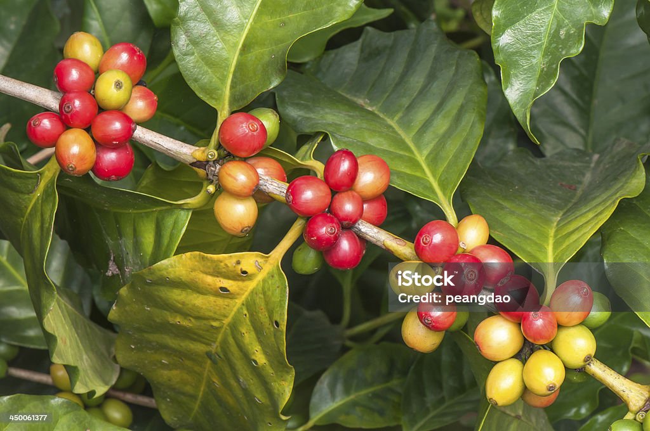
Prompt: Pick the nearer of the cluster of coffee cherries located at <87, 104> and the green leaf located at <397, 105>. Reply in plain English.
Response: Between the cluster of coffee cherries located at <87, 104> and the green leaf located at <397, 105>, the lens is nearest to the cluster of coffee cherries.

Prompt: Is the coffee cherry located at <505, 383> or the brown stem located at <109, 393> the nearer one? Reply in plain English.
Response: When the coffee cherry located at <505, 383> and the brown stem located at <109, 393> are compared by distance to the camera, the closer is the coffee cherry.

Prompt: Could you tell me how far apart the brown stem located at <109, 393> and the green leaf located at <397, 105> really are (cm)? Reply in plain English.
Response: Between the brown stem located at <109, 393> and the green leaf located at <397, 105>, the distance is 16.0 cm.

